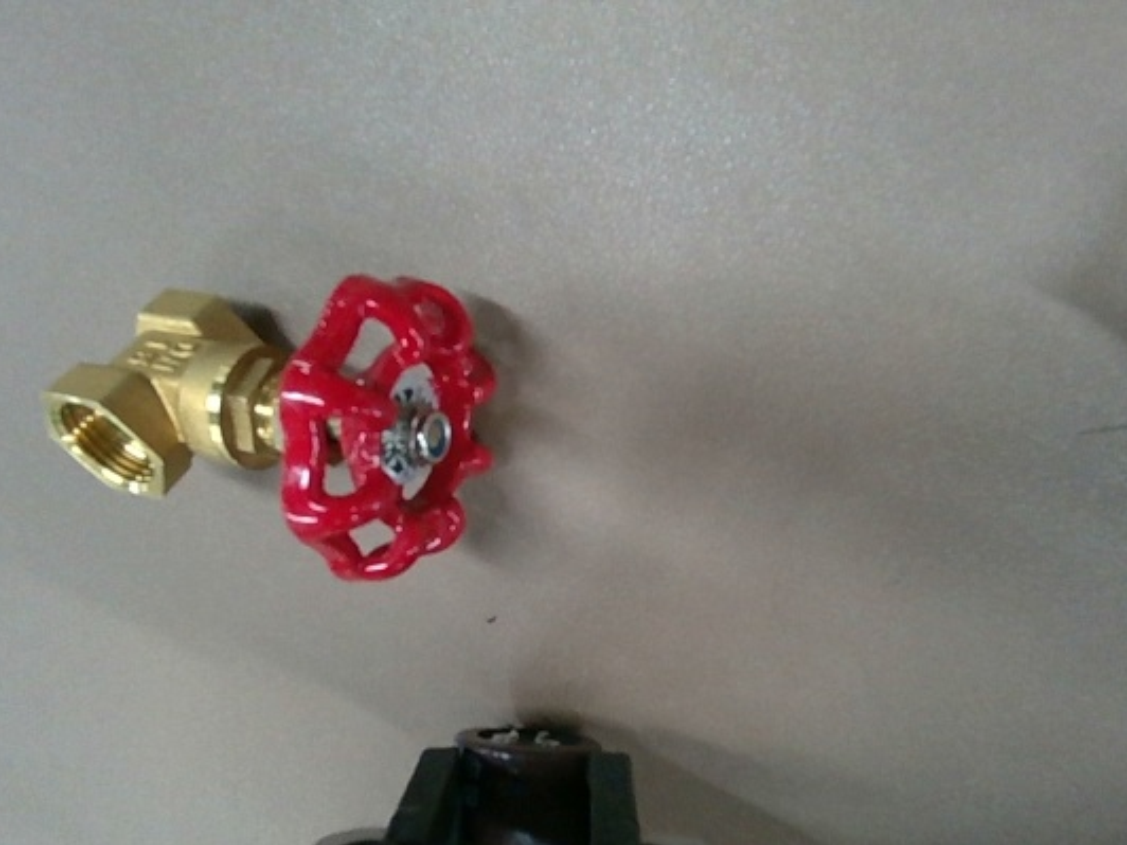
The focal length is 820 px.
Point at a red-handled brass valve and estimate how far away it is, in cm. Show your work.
Pixel: (198, 386)
Opposite edges: (137, 332), (484, 468)
Size in the image = √((484 - 137)² + (468 - 332)²) = 373 px
True size ≈ 6.9 cm
Depth = focal length · true size / size in the image = 820 · 6.9 / 373 = 15.2 cm
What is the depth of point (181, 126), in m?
0.160
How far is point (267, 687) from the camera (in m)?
0.196
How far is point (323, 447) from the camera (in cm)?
11.9
